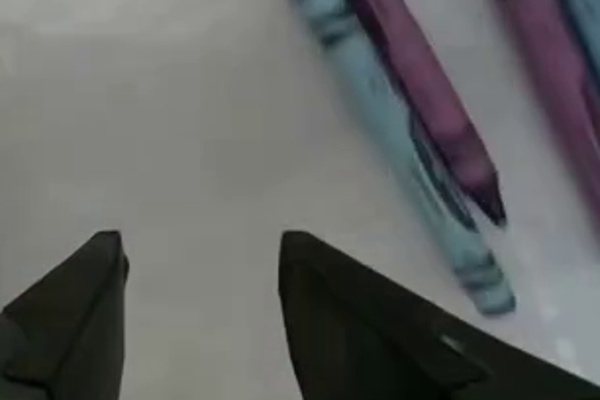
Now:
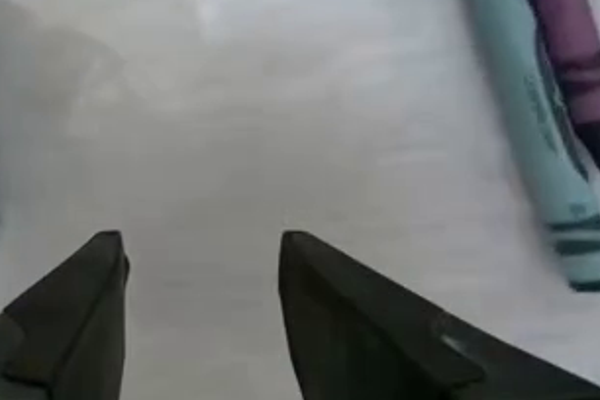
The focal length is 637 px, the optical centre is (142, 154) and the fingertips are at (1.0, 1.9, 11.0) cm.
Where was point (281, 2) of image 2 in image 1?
[189, 115]
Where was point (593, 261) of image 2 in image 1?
[493, 292]
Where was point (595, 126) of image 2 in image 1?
[475, 184]
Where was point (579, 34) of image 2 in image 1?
[448, 114]
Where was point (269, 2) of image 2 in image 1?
[180, 122]
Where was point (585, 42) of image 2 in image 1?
[454, 120]
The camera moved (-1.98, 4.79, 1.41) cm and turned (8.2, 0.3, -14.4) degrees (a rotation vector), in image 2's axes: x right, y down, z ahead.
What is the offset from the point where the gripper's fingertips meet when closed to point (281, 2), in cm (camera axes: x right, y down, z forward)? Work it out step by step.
Match in image 1: (189, 115)
Lens distortion: small
Corrected for the turn = (189, 115) rotated by (-8.2, -0.3, 14.4) degrees = (183, 218)
Parallax in y = 218 − 2 = 216 px
Pixels from centre = 218 − 154 = 64 px
Depth = (focal length × move down − pixels from centre × move ahead) ÷ parallax = (637 × 4.79 − 64 × 1.41) ÷ 216 = (3051.23 − 90.24) ÷ 216 = 2960.99 ÷ 216 = 13.7 cm
Right of the camera = (x − centre x) × depth ÷ focal length = (281 − 142) × 13.7 ÷ 637 = 3.0 cm
Down from the camera = (y − centre y) × depth ÷ focal length = (2 − 154) × 13.7 ÷ 637 = -3.3 cm
From the fingertips = (right, down, depth) − fingertips = (3.0, -3.3, 13.7) − (1.0, 1.9, 11.0) = (2.0, -5.2, 2.7) cm
Between the fingers? no
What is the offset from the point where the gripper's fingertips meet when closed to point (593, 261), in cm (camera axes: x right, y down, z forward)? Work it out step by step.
Match in image 1: (493, 292)
Lens distortion: small
Corrected for the turn = (493, 292) rotated by (-8.2, -0.3, 14.4) degrees = (448, 478)
Parallax in y = 478 − 261 = 217 px
Pixels from centre = 478 − 154 = 324 px
Depth = (focal length × move down − pixels from centre × move ahead) ÷ parallax = (637 × 4.79 − 324 × 1.41) ÷ 217 = (3051.23 − 456.84) ÷ 217 = 2594.39 ÷ 217 = 12.0 cm
Right of the camera = (x − centre x) × depth ÷ focal length = (593 − 142) × 12.0 ÷ 637 = 8.5 cm
Down from the camera = (y − centre y) × depth ÷ focal length = (261 − 154) × 12.0 ÷ 637 = 2.0 cm
From the fingertips = (right, down, depth) − fingertips = (8.5, 2.0, 12.0) − (1.0, 1.9, 11.0) = (7.5, 0.1, 1.0) cm
Between the fingers? no
